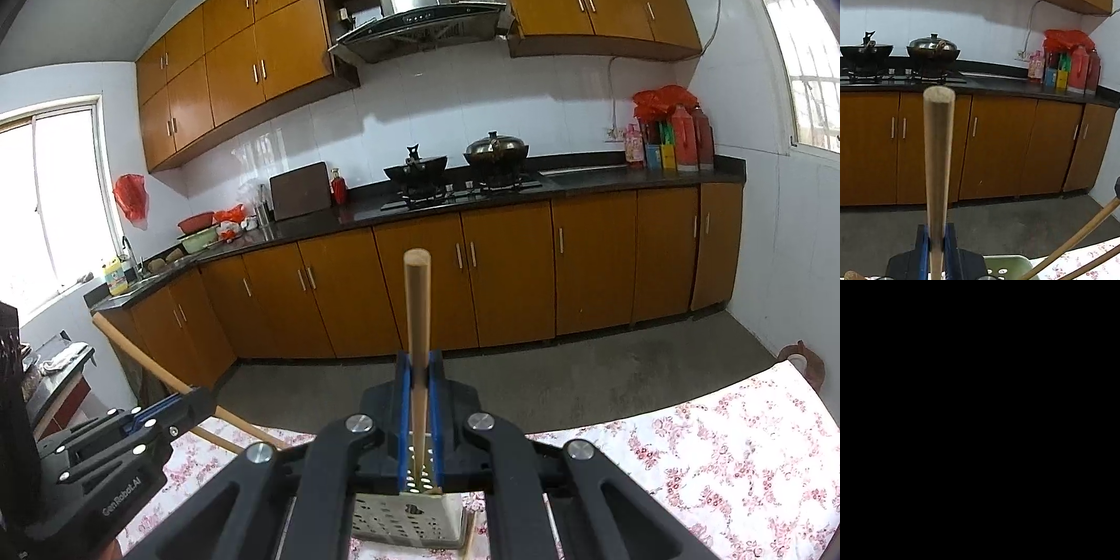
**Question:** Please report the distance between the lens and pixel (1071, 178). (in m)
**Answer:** From the lens, pixel (1071, 178) is about 1.90 metres away.

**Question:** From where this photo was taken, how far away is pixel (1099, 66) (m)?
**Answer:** The scene depth at pixel (1099, 66) is 1.92 metres.

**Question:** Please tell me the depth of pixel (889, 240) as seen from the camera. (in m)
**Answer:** From the viewpoint of this photo, pixel (889, 240) is 1.26 metres away.

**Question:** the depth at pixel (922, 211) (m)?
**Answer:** The camera is separated from pixel (922, 211) by 1.56 metres.

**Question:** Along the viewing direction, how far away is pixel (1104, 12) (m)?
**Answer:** Pixel (1104, 12) has a depth from the camera of 1.81 metres.

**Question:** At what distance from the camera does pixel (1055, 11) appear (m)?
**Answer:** The depth of pixel (1055, 11) is 2.01 metres.

